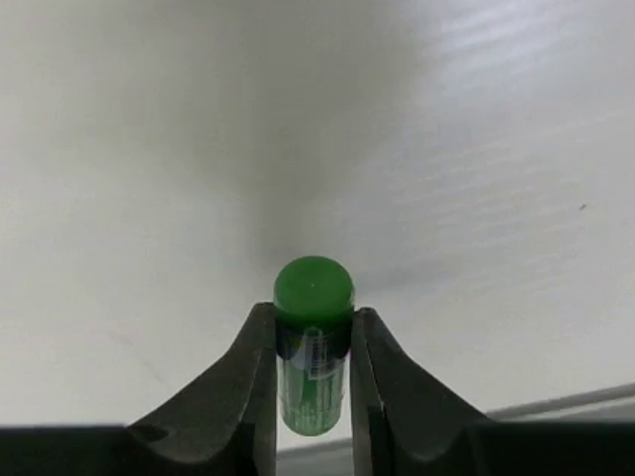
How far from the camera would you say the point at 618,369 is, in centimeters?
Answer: ~22.2 centimeters
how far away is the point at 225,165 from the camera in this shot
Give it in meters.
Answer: ~0.164 meters
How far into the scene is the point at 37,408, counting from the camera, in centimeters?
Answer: ~25.0 centimeters
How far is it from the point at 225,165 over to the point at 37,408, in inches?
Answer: ~6.1 inches
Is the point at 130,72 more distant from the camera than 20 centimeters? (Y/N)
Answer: N
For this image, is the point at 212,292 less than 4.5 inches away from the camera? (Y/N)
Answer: N
